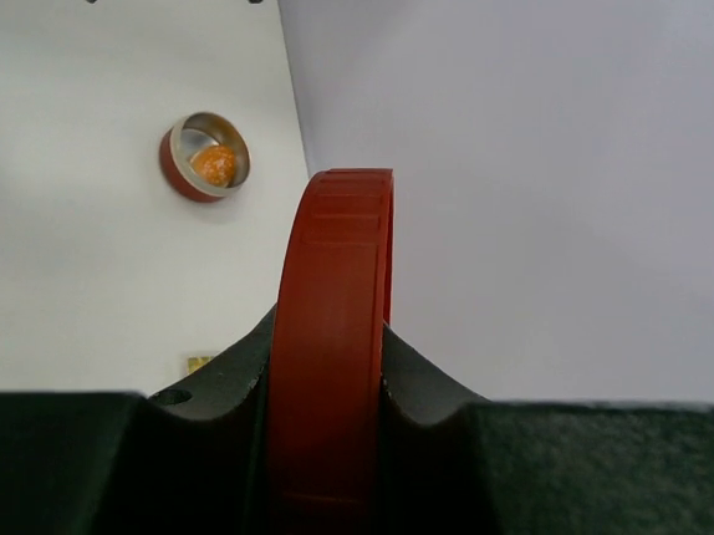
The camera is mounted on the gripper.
Input: Set the gripper width for the red round lunch box tin: how wide is it?
Output: 11.0 centimeters
Input: the depth at the red round lunch box tin?
Output: 62.6 centimeters
